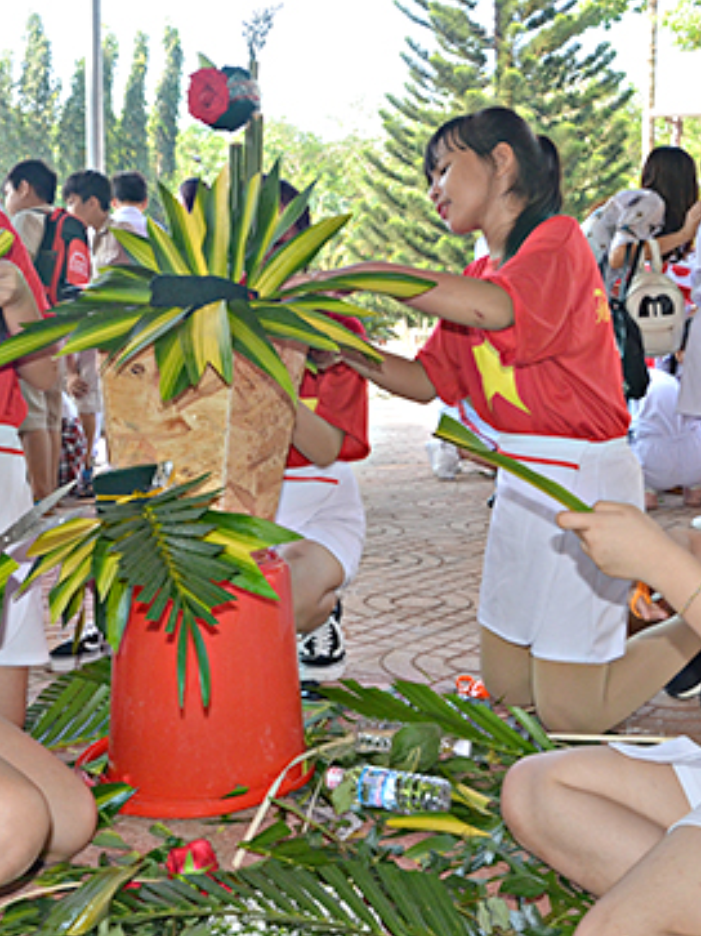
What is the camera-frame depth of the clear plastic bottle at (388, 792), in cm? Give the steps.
Edge pixels: (323, 780), (452, 801)
Physical span parallel to the image plane ≈ 26.3 cm
Apparent span = sqrt((452 - 323)^2 + (801 - 780)^2) = 131 px
Focal length ≈ 1170 px
Distance = focal length * physical span / apparent span = 1170 * 26.3 / 131 = 234.9 cm
